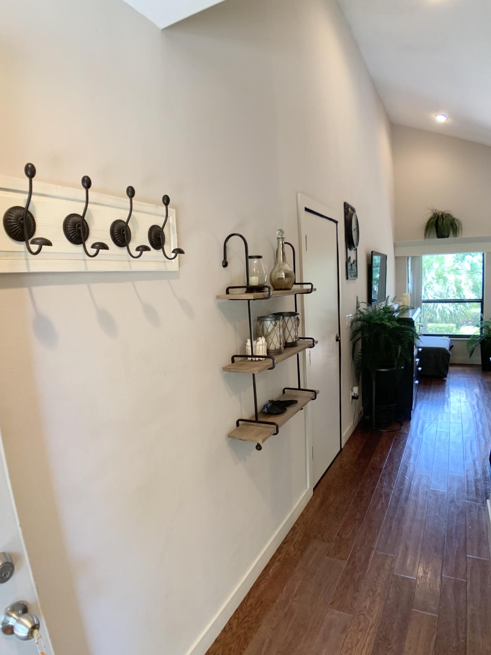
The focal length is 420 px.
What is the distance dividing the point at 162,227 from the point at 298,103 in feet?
5.59

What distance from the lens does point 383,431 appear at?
4.01 m

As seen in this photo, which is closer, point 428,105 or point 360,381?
point 360,381

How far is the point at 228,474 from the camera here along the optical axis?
1.80m

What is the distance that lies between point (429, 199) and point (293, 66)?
501cm

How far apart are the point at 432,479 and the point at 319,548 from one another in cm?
122

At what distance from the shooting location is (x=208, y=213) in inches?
65.7

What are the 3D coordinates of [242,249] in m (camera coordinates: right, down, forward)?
(-0.01, -0.36, 1.94)

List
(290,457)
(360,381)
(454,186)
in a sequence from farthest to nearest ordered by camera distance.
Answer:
(454,186)
(360,381)
(290,457)

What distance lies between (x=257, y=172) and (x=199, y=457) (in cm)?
136

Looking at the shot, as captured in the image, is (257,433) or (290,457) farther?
(290,457)

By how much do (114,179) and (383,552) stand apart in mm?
2243

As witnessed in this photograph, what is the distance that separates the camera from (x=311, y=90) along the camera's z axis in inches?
113

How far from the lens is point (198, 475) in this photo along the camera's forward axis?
1597 millimetres

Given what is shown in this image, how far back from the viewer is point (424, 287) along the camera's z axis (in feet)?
23.4

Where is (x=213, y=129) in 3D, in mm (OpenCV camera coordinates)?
(-131, -801, 1718)

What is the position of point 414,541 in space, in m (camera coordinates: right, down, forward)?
(0.95, 1.20, 2.33)

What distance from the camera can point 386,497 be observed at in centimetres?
280

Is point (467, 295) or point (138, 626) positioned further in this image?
point (467, 295)

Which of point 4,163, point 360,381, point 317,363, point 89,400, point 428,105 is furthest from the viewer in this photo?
point 428,105

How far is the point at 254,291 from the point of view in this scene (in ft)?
5.83

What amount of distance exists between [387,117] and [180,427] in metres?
6.39

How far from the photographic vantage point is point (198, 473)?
5.25ft
